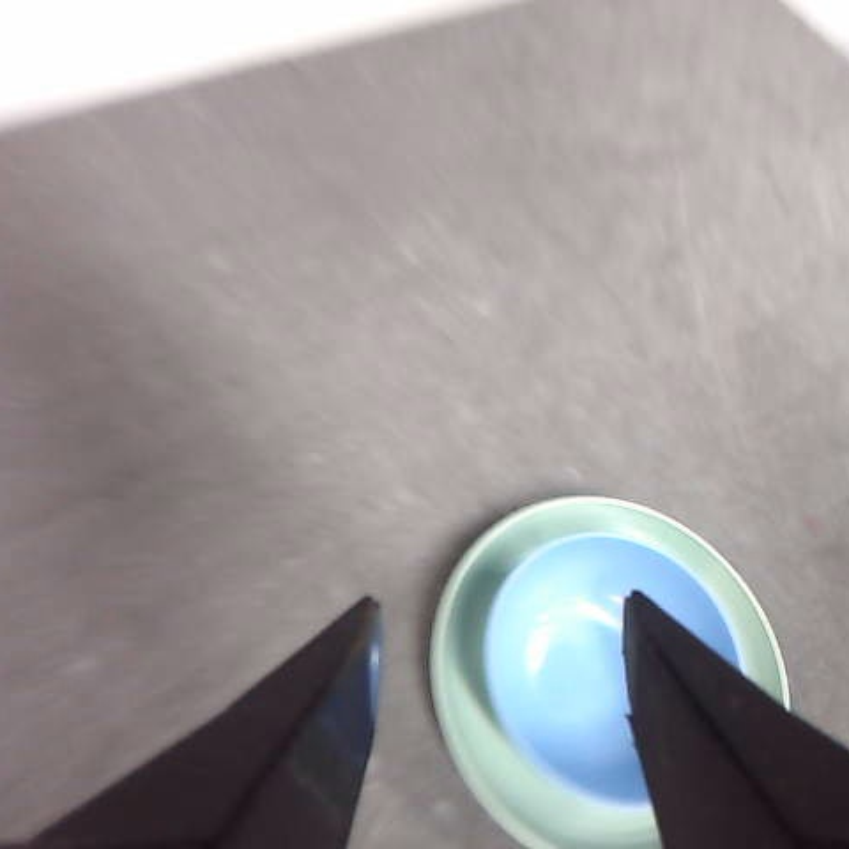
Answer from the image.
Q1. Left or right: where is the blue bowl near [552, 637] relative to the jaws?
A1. right

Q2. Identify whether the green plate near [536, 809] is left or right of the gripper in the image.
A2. right

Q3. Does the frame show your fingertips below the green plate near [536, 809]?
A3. No.

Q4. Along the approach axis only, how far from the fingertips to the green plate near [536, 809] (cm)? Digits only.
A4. 21.0

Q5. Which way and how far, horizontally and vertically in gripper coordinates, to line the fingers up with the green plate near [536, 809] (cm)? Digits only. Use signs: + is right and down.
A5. 1.5, 25.5

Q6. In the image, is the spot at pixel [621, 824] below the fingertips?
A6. Yes.

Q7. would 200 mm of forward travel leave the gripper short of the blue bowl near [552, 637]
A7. Yes.

